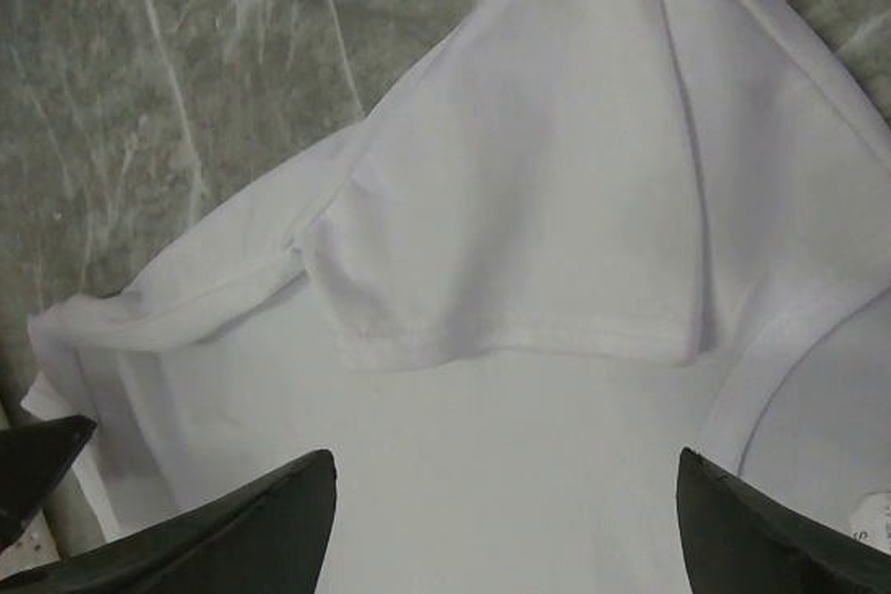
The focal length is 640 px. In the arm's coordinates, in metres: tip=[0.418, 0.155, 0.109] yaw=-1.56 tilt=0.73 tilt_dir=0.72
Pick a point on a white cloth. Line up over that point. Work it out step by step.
White cloth: pixel (633, 226)
Spot straight below the gripper: (647, 361)
Error right in the picture ≈ -0.008 m
Error up in the picture ≈ 0.046 m
Picture right, in the arm's axes = (cos(yaw), sin(yaw)) = (cos(-1.56), sin(-1.56)) = (0.011, -1.000)
Picture up, in the arm's axes = (-sin(yaw), cos(yaw)) = (1.000, 0.011)
Move = error right × picture right + error up × picture up = -0.008 × (0.011, -1.000) + 0.046 × (1.000, 0.011) = (0.046, 0.009) m
New position = tip + move = (0.418, 0.155) + (0.046, 0.009) = (0.464, 0.164) m
Length of the move = √(0.046² + 0.009²) = 0.047 m
Lined up already (within 0.02 m)? 0.047 ≥ 0.02, so no
